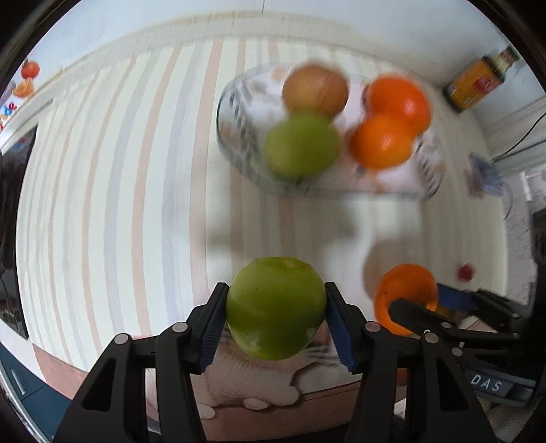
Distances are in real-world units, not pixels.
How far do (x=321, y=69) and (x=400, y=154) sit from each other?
0.10 metres

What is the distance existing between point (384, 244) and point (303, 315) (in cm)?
15.4

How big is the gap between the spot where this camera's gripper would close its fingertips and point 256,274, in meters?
0.04

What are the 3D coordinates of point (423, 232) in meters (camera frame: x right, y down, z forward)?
(0.183, 0.001, 0.210)

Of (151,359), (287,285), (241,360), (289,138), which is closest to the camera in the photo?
(151,359)

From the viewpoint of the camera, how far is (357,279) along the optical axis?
0.19 meters

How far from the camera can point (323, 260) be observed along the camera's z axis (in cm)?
19.0

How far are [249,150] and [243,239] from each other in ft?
0.26

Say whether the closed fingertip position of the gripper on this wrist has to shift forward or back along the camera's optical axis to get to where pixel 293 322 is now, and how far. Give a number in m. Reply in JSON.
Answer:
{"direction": "back", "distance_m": 0.044}

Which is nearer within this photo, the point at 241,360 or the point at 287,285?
the point at 287,285

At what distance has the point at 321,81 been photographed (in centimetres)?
14.2

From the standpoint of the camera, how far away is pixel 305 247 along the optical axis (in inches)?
7.44

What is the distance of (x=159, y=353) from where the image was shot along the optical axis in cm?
5.6

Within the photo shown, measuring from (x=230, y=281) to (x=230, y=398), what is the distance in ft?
0.42

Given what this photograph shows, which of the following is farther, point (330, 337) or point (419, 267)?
point (330, 337)

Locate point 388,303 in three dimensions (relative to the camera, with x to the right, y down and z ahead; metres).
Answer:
(0.088, 0.055, 0.138)

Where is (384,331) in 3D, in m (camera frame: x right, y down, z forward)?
(0.044, 0.040, 0.068)

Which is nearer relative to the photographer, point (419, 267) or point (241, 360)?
point (419, 267)

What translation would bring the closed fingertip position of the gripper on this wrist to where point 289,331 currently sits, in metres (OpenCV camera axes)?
(0.007, 0.010, -0.044)

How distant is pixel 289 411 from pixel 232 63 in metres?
0.42

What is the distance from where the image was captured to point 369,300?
19.2cm

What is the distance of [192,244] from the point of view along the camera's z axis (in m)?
0.18

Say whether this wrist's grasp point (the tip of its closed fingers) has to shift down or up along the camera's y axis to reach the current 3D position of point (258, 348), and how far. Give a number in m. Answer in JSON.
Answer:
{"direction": "down", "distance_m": 0.021}

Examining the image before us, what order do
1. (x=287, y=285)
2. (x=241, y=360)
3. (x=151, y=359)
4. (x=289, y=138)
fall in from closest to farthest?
(x=151, y=359) < (x=287, y=285) < (x=289, y=138) < (x=241, y=360)

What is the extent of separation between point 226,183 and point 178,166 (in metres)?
0.05

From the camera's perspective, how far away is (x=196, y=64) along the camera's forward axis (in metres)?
0.20

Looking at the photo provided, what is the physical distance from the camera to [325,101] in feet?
0.50
